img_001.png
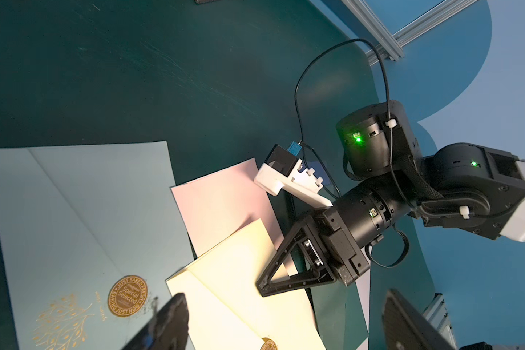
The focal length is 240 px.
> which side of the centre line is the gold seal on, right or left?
left
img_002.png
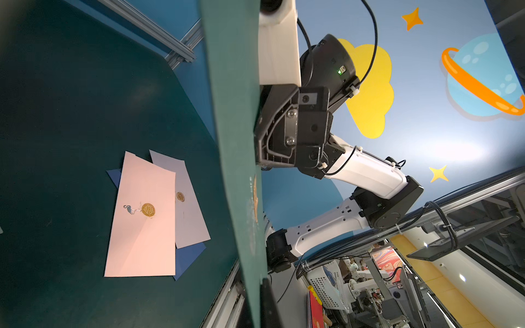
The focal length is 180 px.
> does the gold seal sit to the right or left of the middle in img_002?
left
